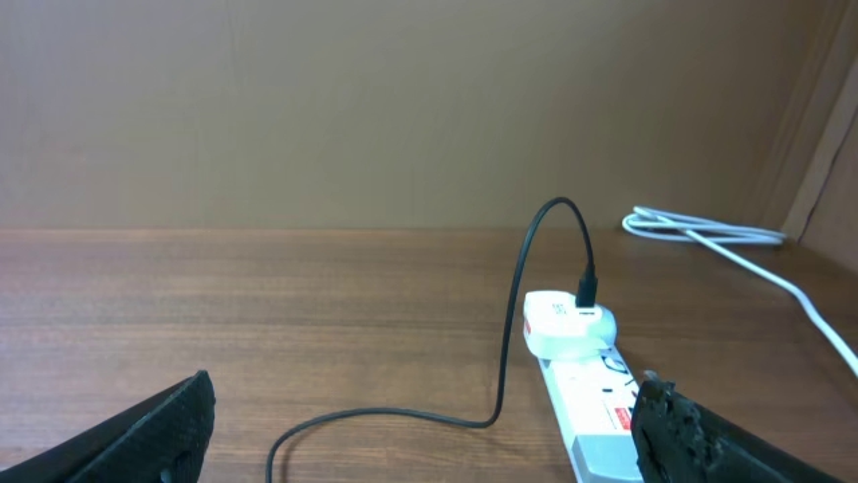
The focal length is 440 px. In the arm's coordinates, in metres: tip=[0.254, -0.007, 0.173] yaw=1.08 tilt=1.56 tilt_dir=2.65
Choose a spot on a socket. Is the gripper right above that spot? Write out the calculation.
Socket: at (589, 389)
Where the gripper would land: below the picture
Error right in the picture ≈ 0.122 m
Error up in the picture ≈ 0.172 m
Picture right, in the arm's axes = (cos(yaw), sin(yaw)) = (cos(1.08), sin(1.08)) = (0.471, 0.882)
Picture up, in the arm's axes = (-sin(yaw), cos(yaw)) = (-0.882, 0.471)
Move = error right * picture right + error up * picture up = 0.122 * (0.471, 0.882) + 0.172 * (-0.882, 0.471) = (-0.094, 0.189) m
Target = tip + move = (0.254, -0.007) + (-0.094, 0.189) = (0.160, 0.182) m
Distance to move = sqrt((-0.094)^2 + 0.189^2) = 0.211 m
Lined up (within 0.02 m)? 0.211 >= 0.02, so no
